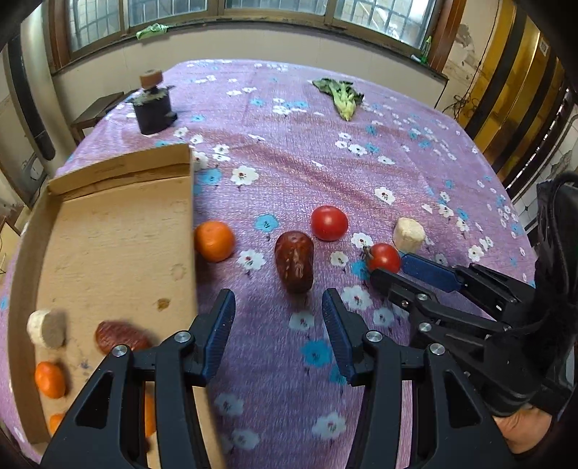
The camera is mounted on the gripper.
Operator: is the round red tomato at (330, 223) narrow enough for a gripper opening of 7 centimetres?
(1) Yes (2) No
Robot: 1
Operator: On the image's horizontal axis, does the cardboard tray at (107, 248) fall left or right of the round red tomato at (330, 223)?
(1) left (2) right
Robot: 1
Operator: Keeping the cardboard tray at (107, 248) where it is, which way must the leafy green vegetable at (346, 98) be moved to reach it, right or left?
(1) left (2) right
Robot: 1
